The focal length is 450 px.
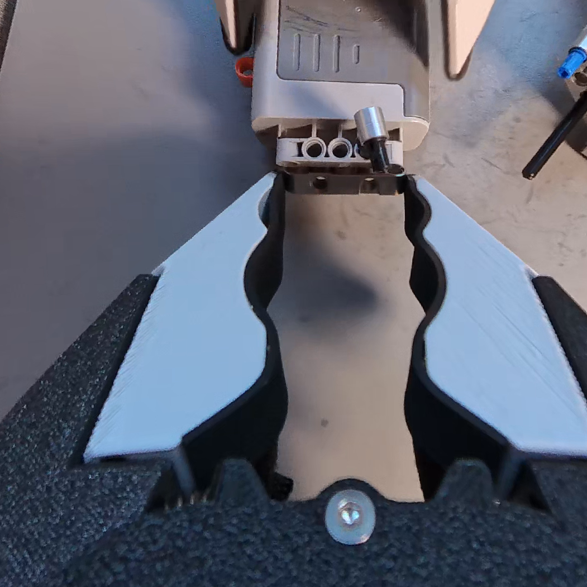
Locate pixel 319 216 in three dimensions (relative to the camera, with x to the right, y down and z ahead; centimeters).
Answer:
(1.1, -2.9, 16.1)

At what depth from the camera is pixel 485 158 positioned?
15.4cm

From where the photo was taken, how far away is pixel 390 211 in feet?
0.52

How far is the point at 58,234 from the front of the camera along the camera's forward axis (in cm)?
17.0

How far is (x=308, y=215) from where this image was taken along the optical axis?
16.1 centimetres

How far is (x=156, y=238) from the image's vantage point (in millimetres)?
167

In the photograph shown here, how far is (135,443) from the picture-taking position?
2.77 inches

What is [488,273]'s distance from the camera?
0.09m

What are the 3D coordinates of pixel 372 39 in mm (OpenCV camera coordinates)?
(24, -78, 125)

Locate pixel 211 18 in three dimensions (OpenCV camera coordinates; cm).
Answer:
(-3.1, -10.5, 16.3)

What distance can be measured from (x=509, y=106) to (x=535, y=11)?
0.04 m

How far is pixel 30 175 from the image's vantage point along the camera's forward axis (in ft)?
0.56

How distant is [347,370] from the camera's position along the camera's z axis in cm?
16.1
